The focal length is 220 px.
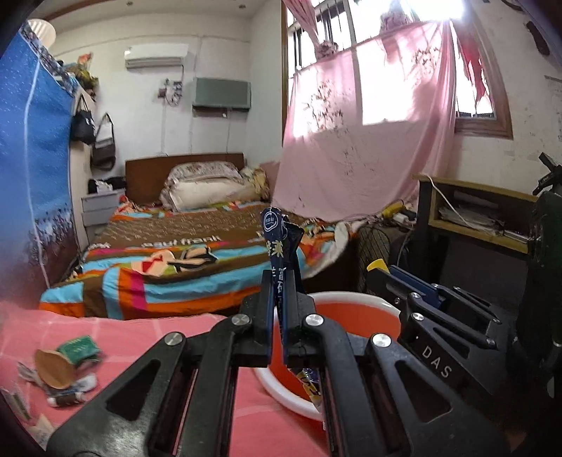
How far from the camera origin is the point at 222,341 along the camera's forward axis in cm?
6.3

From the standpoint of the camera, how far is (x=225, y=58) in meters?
2.17

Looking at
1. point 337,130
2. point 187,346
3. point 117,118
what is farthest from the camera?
point 117,118

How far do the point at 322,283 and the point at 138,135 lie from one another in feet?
8.00

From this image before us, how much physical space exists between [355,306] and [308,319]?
0.35 m

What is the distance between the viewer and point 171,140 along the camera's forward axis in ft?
7.08

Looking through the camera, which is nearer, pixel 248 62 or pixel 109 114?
pixel 109 114

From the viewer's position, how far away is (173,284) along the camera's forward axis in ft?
1.73

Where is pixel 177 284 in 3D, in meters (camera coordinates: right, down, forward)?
(-0.271, 0.166, 0.532)

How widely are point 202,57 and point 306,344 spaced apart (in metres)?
3.09

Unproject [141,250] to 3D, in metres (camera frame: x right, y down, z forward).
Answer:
(-0.565, 0.107, 0.769)

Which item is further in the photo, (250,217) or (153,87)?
(153,87)

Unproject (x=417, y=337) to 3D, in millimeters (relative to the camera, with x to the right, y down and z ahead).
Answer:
(67, 54, 76)

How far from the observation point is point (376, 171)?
41.89 inches

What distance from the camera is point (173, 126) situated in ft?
6.98

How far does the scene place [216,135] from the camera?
7.876ft

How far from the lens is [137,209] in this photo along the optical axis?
1.70 m

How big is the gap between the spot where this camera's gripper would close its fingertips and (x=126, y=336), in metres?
0.25

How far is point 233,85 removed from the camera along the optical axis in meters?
2.24

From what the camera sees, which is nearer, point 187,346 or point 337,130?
point 187,346

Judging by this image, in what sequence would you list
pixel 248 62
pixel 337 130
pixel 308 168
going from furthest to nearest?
pixel 248 62 > pixel 308 168 > pixel 337 130

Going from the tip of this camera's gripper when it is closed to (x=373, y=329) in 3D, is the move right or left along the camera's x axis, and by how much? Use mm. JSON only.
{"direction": "right", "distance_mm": 186}

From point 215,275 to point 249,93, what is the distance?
2.52 metres

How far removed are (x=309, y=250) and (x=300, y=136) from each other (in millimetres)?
1164

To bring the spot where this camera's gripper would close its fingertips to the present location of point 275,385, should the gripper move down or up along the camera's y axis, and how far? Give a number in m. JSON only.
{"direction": "down", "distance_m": 0.145}

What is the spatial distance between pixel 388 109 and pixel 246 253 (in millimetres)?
1028

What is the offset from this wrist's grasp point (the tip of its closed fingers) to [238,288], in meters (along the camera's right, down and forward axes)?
(-0.109, 0.149, 0.461)
